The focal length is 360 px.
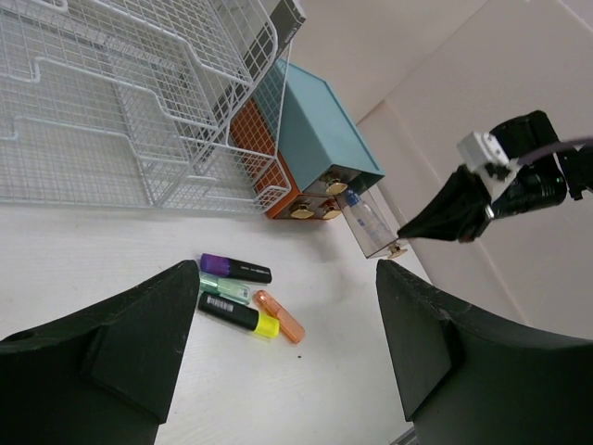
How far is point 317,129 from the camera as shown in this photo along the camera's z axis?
1.756 feet

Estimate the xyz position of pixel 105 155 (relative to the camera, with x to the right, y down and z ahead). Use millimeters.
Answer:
(-237, -89, 441)

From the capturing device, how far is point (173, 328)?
121 mm

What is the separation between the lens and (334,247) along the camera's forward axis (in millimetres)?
677

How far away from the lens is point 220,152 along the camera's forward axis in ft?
1.96

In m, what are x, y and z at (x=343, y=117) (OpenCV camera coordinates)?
(0.080, -0.201, 0.658)

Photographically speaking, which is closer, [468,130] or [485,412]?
[485,412]

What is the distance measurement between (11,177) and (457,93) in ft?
2.95

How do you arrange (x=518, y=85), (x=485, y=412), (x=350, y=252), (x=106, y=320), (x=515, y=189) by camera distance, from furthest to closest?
1. (x=518, y=85)
2. (x=350, y=252)
3. (x=515, y=189)
4. (x=106, y=320)
5. (x=485, y=412)

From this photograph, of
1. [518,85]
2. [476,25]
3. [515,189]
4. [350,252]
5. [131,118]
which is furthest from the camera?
[476,25]

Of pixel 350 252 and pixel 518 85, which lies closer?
pixel 350 252

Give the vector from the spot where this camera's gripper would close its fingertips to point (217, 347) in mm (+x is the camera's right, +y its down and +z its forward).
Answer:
(-85, 116, 250)

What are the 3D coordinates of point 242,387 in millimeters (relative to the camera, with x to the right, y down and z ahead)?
(-62, 173, 393)

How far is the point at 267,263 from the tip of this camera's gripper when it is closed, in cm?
38.2

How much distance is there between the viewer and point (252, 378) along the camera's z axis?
406 mm

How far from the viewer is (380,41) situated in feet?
2.70

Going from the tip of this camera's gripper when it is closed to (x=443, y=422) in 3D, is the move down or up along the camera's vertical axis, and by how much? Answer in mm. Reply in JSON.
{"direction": "down", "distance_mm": 28}

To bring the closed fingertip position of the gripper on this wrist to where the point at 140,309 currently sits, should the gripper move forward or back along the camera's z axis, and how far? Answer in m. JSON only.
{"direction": "back", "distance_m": 0.052}

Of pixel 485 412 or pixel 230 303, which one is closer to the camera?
pixel 485 412

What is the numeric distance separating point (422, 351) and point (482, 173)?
369 millimetres

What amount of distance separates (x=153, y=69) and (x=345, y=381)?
22.50 inches

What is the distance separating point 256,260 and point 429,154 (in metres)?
0.61

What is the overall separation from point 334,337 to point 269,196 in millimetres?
233

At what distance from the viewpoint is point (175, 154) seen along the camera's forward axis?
0.53m

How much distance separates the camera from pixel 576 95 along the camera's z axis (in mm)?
724

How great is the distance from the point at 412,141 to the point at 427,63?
0.20 metres

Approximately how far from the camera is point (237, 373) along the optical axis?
1.304 feet
